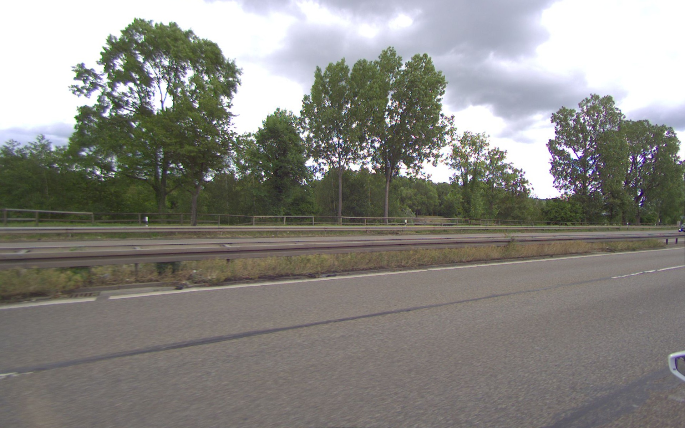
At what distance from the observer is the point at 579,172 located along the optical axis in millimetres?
64004

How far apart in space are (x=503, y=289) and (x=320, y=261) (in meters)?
4.46

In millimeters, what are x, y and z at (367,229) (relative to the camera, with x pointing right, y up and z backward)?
(1935, -1053, -30037)

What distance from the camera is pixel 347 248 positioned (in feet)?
33.7

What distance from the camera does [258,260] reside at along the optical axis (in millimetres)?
8341

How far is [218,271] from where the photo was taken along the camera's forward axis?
766 centimetres

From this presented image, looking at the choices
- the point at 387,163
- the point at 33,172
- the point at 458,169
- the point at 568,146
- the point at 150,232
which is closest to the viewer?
the point at 150,232

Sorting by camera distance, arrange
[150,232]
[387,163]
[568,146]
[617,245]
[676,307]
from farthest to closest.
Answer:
[568,146] → [387,163] → [150,232] → [617,245] → [676,307]

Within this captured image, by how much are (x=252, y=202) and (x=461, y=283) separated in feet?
96.8

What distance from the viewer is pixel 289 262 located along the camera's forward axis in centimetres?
882

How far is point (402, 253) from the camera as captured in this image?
11059 mm

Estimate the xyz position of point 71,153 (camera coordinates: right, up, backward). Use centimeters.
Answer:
(-1865, 414, -2395)

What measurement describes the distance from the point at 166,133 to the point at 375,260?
16.9 meters

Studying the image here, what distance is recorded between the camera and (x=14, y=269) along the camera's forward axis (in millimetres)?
6721

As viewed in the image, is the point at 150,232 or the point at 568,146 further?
the point at 568,146

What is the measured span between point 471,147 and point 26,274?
48.4 m

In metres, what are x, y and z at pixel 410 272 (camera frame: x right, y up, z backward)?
(1.78, -1.46, -9.50)

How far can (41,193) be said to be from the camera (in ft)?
87.5

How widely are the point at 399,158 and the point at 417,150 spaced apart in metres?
3.37

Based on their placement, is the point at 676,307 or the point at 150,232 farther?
the point at 150,232

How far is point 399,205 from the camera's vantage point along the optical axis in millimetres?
48580

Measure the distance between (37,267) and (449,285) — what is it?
340 inches

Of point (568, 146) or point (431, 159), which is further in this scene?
point (568, 146)
